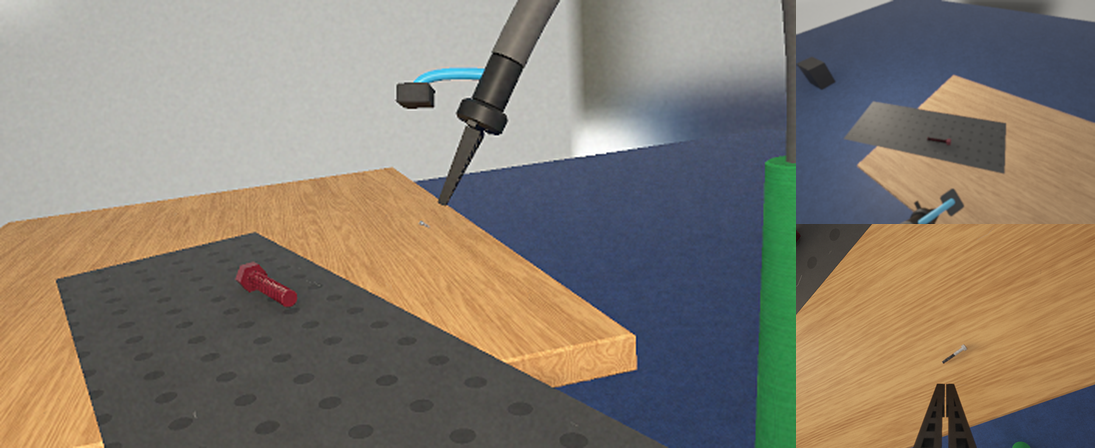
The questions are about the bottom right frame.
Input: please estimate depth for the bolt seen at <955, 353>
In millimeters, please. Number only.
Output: 142
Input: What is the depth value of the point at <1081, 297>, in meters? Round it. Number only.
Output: 0.13
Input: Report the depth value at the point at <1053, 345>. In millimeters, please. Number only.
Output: 128
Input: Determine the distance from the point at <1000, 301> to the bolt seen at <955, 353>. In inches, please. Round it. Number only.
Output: 2
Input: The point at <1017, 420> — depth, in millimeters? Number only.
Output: 846
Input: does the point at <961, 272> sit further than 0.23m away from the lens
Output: No
